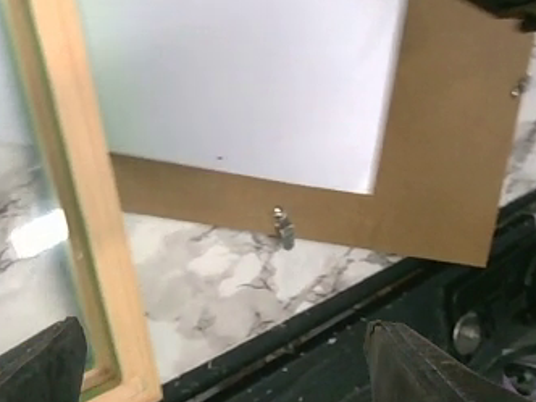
Left or right: which way must the jaws travel to line up with the small metal clip @ 283,226?
(A) right (B) left
(A) right

Along the line the hand is pointing, how far ahead of the fingertips does the small metal clip @ 283,226 lie?
(A) 0.462 meters (B) 0.246 meters (C) 0.131 meters
(C) 0.131 meters

